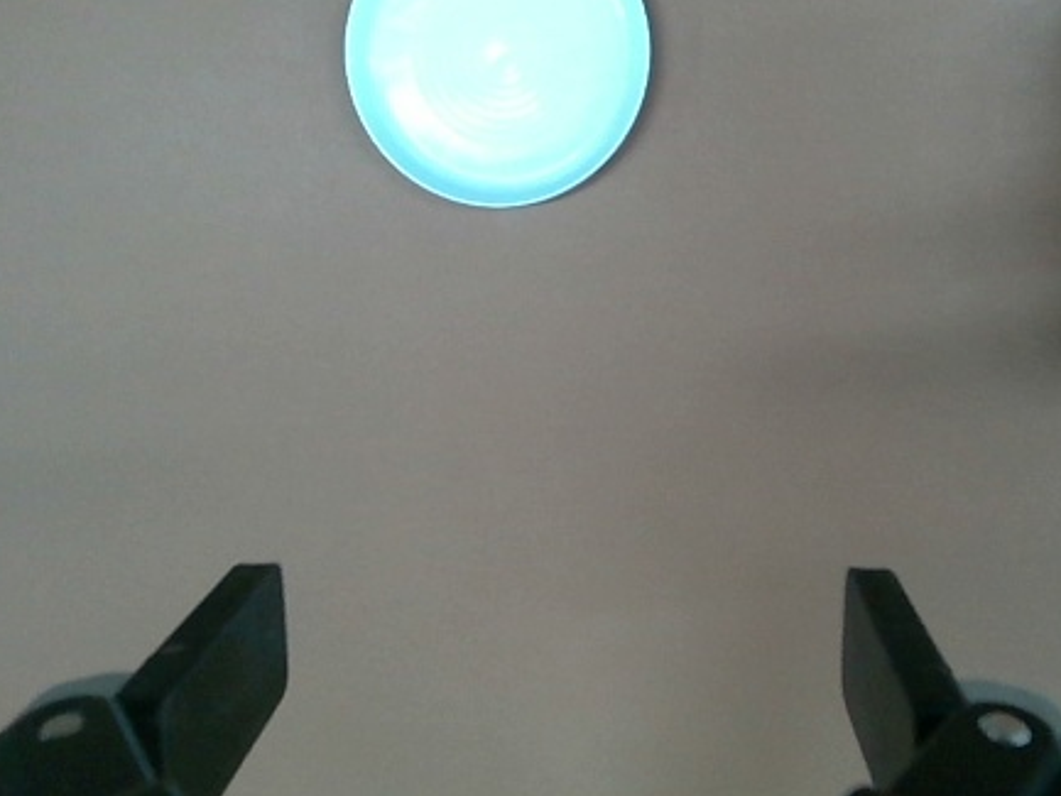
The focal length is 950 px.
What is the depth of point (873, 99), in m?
0.580
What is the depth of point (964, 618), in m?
0.614
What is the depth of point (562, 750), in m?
0.638
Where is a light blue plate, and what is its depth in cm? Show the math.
Location: (498, 20)
Edges: (346, 51), (648, 51)
Apparent size = 648 - 346 = 302 px
True size: about 18.3 cm
Distance from the camera = focal length * true size / apparent size = 950 * 18.3 / 302 = 57.6 cm
